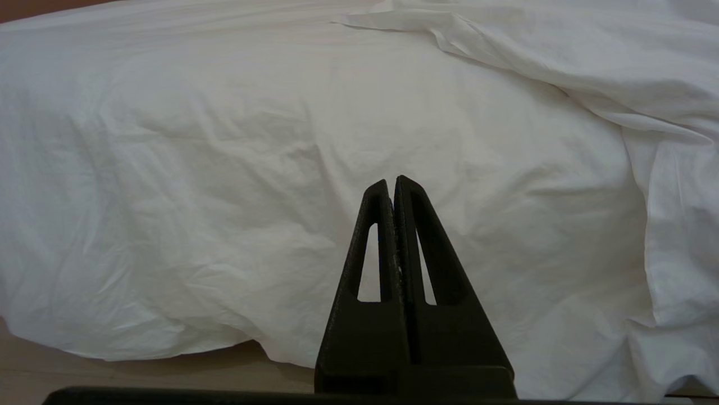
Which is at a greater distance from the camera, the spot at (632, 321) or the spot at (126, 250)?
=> I think the spot at (126, 250).
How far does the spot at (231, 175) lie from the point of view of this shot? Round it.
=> 0.44 m, roughly.
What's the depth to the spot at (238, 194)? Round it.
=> I'd estimate 0.44 m.
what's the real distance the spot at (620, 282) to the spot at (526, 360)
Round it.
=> approx 0.15 m
